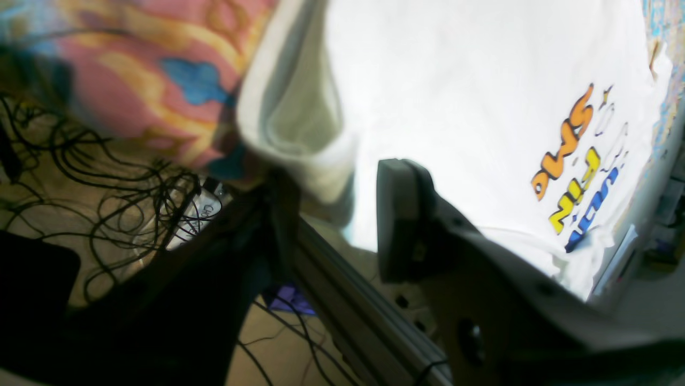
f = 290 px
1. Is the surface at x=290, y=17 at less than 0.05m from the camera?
no
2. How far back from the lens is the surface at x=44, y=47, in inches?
The depth is 2.9in.
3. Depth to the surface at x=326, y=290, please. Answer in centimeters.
Looks like 36.5cm.
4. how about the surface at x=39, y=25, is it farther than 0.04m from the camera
yes
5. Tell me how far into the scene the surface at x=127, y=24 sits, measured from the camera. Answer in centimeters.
8.0cm.
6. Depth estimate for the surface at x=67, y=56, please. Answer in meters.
Depth: 0.076m.
